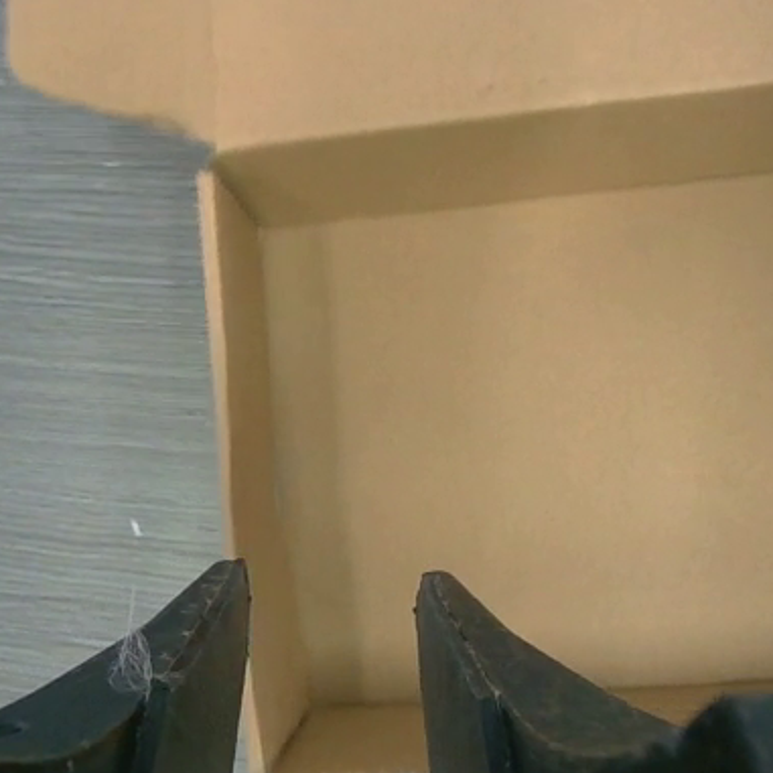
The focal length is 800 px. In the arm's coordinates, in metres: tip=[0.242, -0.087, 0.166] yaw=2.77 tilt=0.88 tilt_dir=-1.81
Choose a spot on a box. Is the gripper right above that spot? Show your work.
Box: at (593, 285)
Spot straight below the gripper: (390, 528)
Gap right in the picture ≈ 0.073 m
Gap up in the picture ≈ 0.091 m
Picture right, in the arm's axes = (cos(yaw), sin(yaw)) = (cos(2.77), sin(2.77)) = (-0.932, 0.363)
Picture up, in the arm's axes = (-sin(yaw), cos(yaw)) = (-0.363, -0.932)
Move = gap right × picture right + gap up × picture up = 0.073 × (-0.932, 0.363) + 0.091 × (-0.363, -0.932) = (-0.101, -0.058) m
Target = tip + move = (0.242, -0.087) + (-0.101, -0.058) = (0.141, -0.145) m
Length of the move = √((-0.101)² + (-0.058)²) = 0.116 m
Lined up (within 0.02 m)? 0.116 ≥ 0.02, so no
